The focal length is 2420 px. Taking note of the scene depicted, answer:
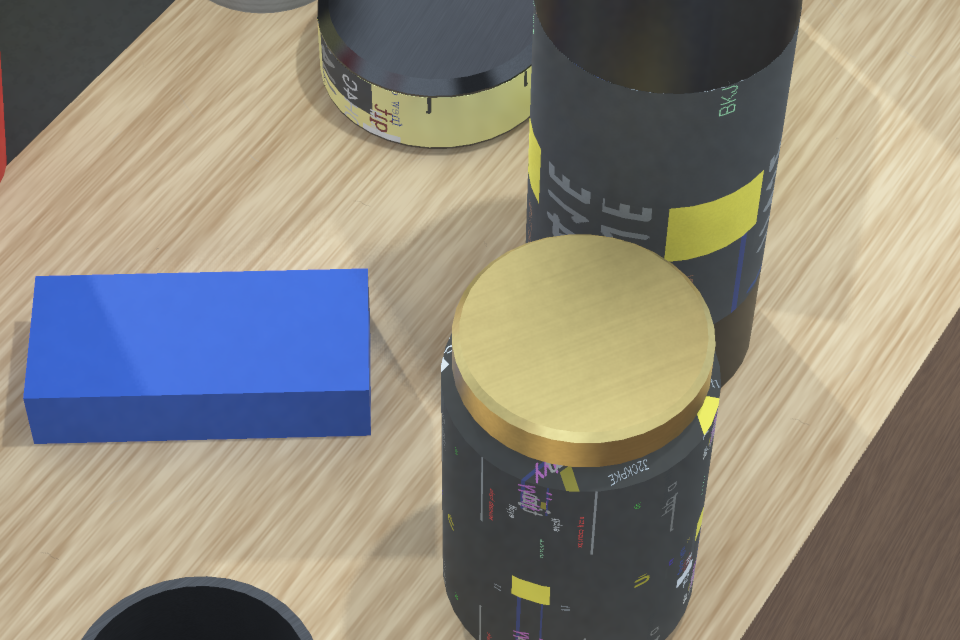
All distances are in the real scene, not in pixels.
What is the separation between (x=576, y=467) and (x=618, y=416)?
0.019 meters

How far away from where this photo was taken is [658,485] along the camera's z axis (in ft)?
2.127

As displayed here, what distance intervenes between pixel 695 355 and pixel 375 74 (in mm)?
229

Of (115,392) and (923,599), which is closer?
(115,392)

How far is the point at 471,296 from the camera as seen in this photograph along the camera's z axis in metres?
0.655

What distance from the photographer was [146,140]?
0.856 meters

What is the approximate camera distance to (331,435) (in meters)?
0.777

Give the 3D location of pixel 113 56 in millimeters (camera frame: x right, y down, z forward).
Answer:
(-133, -96, 882)

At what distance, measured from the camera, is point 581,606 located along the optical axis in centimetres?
68.6

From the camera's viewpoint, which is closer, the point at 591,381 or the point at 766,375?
the point at 591,381

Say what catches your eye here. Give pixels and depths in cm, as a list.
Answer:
- block (199,356): 76.6 cm

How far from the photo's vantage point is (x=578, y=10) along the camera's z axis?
656mm

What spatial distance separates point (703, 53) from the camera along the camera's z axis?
25.75 inches

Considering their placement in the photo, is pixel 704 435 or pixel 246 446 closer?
pixel 704 435

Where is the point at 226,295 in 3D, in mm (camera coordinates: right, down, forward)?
(-82, -8, 781)

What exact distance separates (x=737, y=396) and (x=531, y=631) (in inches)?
5.08

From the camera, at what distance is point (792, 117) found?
2.836 ft

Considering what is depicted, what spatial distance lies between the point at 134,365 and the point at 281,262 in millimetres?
79
